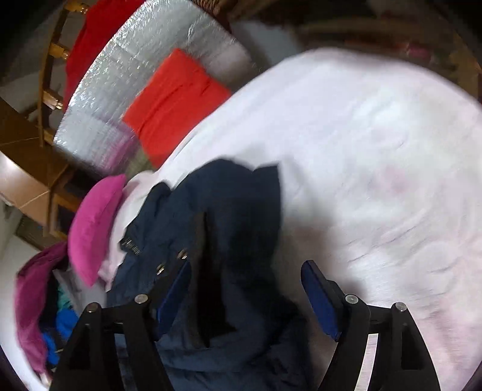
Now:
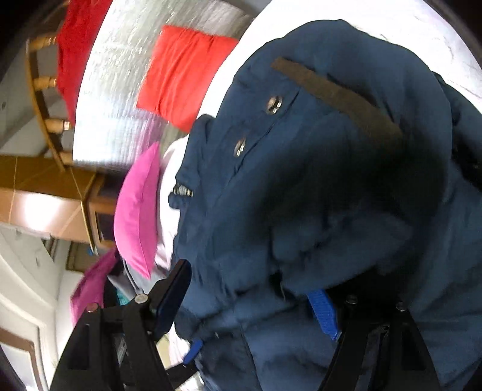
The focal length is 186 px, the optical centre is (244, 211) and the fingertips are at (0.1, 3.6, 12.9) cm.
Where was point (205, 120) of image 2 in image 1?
[159, 193]
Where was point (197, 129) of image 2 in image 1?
[151, 199]
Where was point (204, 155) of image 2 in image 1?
[151, 228]
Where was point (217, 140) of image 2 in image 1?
[161, 226]
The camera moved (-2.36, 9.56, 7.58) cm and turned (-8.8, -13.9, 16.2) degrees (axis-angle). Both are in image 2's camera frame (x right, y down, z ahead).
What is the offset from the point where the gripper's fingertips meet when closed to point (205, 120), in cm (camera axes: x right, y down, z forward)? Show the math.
In image 1: (159, 193)
Lens distortion: too large to triangulate
Depth by eye: about 26.3 cm
Right of the camera: about -6.1 cm
Down from the camera: about -14.4 cm
From the fingertips = (right, down, depth) - fingertips = (-6.1, -14.4, 26.3) - (0.1, 3.6, 12.9) = (-6.2, -18.0, 13.4) cm
Between the fingers? no
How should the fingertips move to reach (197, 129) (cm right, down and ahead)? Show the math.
In image 1: (151, 199)
Lens distortion: too large to triangulate
Depth by eye: about 26.4 cm
Right of the camera: about -7.3 cm
Down from the camera: about -13.0 cm
From the fingertips = (right, down, depth) - fingertips = (-7.3, -13.0, 26.4) - (0.1, 3.6, 12.9) = (-7.4, -16.6, 13.5) cm
Between the fingers? no
